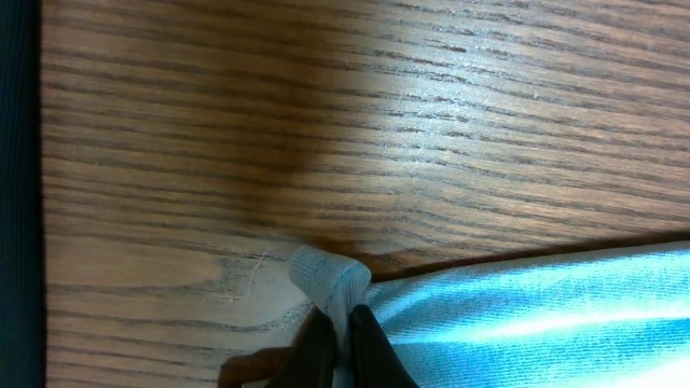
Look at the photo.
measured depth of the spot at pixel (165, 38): 8.7 cm.
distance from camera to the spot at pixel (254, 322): 11.3 cm.
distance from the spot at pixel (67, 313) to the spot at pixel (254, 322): 6.0 cm.
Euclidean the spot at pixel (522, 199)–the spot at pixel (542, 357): 5.0 cm.
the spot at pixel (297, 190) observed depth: 9.9 cm.
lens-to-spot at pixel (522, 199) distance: 10.1 cm.
